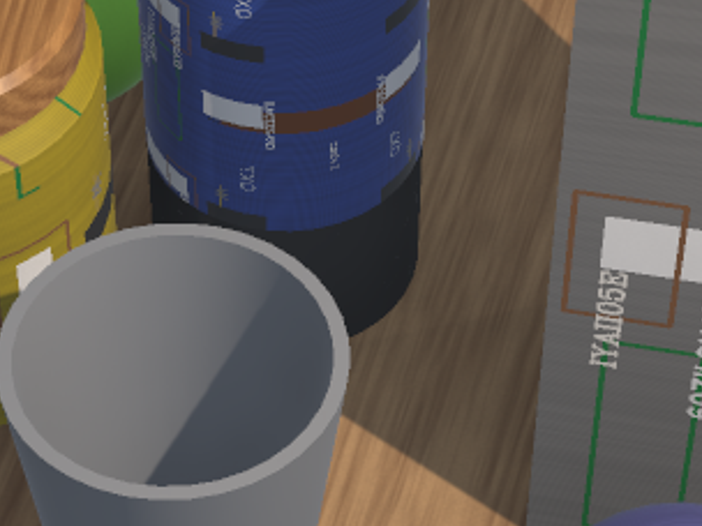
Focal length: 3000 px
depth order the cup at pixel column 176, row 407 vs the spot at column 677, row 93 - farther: The cup at pixel column 176, row 407
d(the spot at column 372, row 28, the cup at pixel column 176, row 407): 8.5 cm
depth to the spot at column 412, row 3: 60.1 cm
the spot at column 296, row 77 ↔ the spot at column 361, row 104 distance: 1.9 cm
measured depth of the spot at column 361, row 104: 60.9 cm
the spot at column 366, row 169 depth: 62.4 cm
